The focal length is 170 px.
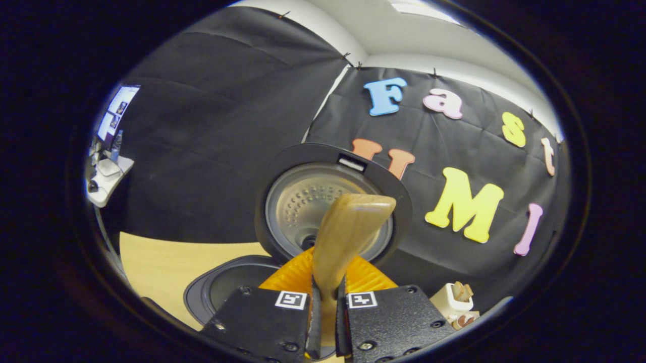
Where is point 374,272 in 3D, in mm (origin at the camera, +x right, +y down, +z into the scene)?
(35, 70, 94)

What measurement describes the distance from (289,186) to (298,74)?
1.079 meters

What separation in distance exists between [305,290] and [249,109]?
99.9cm

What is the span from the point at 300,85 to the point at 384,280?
1.124 m

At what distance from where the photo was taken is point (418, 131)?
66.1 cm

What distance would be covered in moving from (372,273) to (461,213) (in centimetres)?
68.9

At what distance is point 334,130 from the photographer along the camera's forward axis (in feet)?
2.568

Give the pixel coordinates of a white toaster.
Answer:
(453, 297)

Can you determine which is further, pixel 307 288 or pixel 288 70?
pixel 288 70

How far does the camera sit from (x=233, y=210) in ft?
3.050

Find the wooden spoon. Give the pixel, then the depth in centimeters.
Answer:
(348, 237), 7.5 centimeters

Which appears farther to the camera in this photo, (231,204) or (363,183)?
(231,204)

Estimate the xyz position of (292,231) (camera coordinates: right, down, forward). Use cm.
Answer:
(-4.6, 7.6, 22.0)

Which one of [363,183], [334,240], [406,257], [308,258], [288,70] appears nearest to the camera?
[334,240]

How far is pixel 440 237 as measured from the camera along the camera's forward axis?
20.18 inches

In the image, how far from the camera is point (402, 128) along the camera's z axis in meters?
0.690

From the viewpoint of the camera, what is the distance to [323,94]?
848mm

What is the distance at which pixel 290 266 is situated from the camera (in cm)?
10.4

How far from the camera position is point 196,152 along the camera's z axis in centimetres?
64.3
